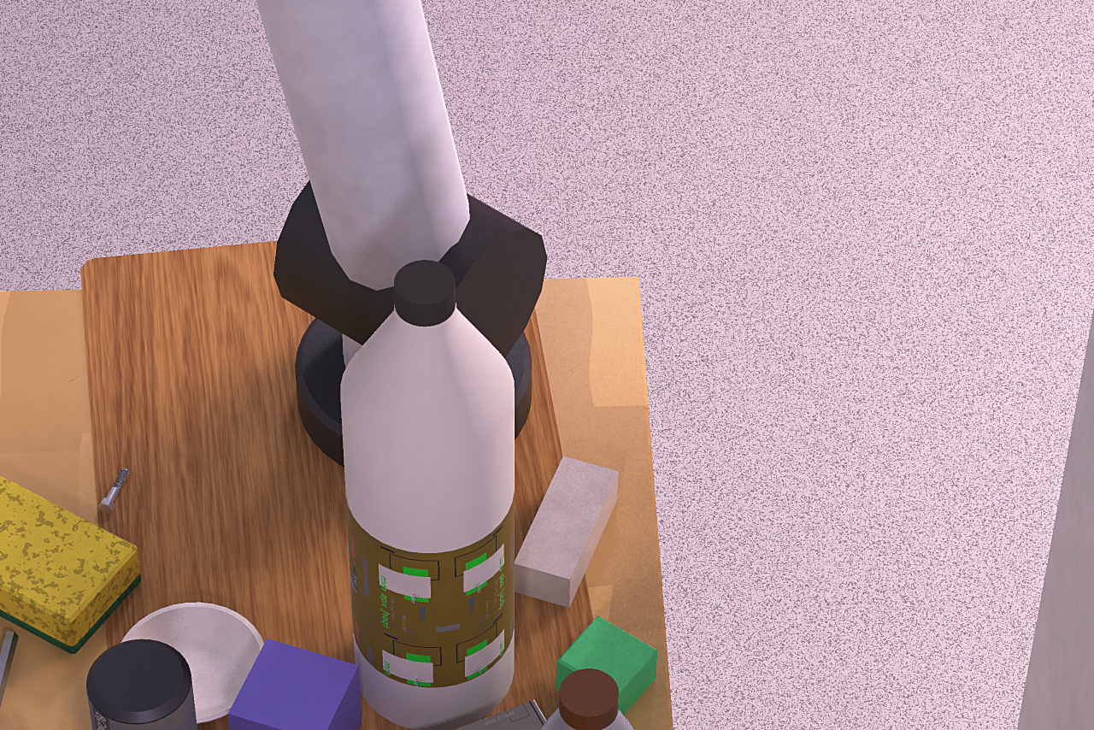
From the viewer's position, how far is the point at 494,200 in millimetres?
3185

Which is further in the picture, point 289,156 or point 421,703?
point 289,156

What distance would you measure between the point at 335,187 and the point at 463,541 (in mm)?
209

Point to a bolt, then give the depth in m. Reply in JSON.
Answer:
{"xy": [114, 492], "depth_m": 2.014}

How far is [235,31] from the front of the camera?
3.333 meters

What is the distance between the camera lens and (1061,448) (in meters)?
2.992

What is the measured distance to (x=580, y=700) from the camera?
1752 millimetres

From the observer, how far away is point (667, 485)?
296.1 cm

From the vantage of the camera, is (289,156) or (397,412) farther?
(289,156)

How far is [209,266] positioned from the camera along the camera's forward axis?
2.143 meters

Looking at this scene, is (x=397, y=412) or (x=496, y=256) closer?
(x=397, y=412)

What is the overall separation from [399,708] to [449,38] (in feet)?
4.956

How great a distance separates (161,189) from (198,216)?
5.0 cm

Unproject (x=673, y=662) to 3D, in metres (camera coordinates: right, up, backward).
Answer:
(0.103, -0.241, -2.836)

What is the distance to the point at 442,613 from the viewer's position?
72.19 inches

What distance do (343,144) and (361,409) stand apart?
15.8cm

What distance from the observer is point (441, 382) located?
5.663 feet

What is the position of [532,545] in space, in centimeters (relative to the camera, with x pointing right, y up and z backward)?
(-0.8, -10.1, -196.6)
